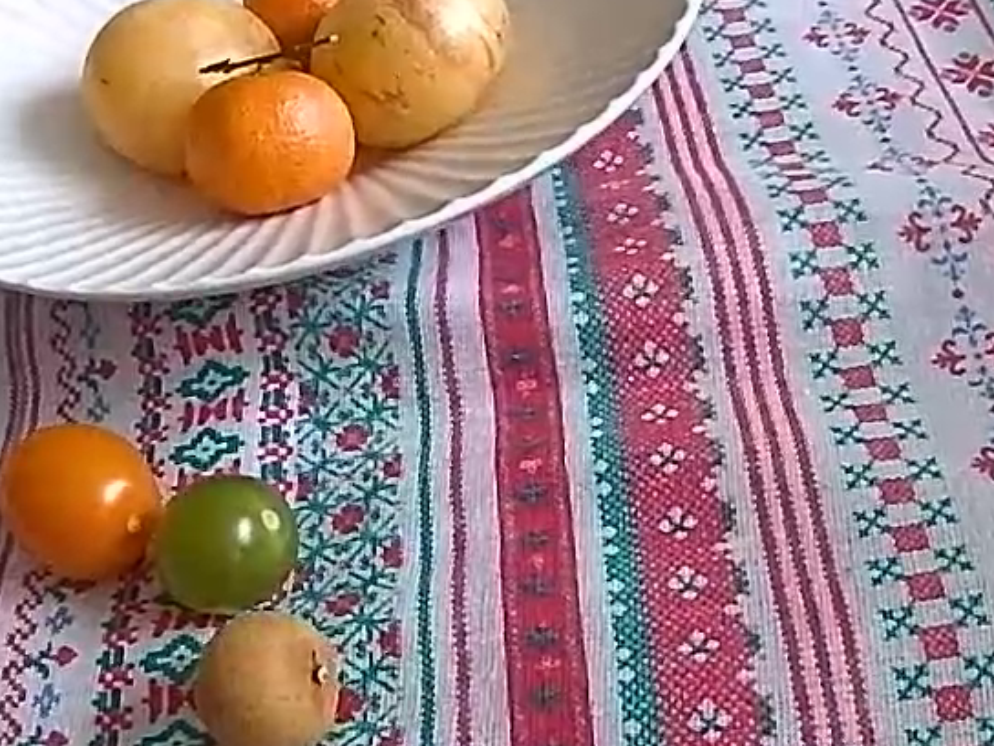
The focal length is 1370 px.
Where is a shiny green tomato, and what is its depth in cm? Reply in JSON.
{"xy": [231, 532], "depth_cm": 24.9}
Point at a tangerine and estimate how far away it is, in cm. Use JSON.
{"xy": [271, 145], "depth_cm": 29.5}
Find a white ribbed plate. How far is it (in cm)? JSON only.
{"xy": [8, 185], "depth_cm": 32.6}
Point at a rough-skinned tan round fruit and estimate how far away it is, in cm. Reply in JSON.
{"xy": [150, 63], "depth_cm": 31.5}
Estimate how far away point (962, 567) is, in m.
0.222
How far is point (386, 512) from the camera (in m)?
0.266
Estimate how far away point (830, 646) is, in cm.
22.0
